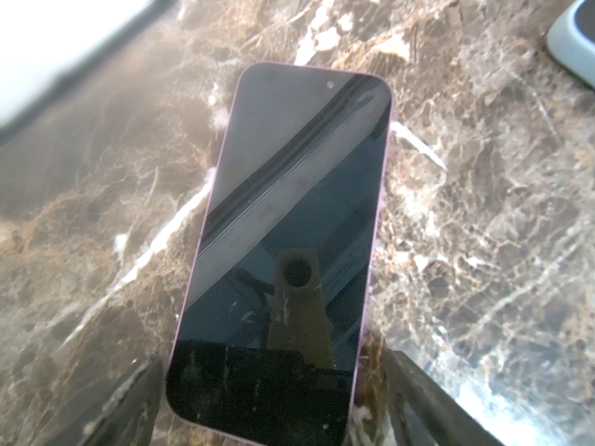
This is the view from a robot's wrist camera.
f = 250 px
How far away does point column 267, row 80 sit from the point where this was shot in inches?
4.9 inches
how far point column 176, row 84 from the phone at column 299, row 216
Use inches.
3.6 inches
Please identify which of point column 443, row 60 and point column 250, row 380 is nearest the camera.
point column 250, row 380
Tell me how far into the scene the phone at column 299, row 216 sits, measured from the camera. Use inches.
4.4 inches
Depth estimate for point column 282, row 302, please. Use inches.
4.1 inches
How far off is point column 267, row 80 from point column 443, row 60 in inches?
3.4 inches
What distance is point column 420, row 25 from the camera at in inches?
5.2 inches
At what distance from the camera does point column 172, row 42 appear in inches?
5.1 inches
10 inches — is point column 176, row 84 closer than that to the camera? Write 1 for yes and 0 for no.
1
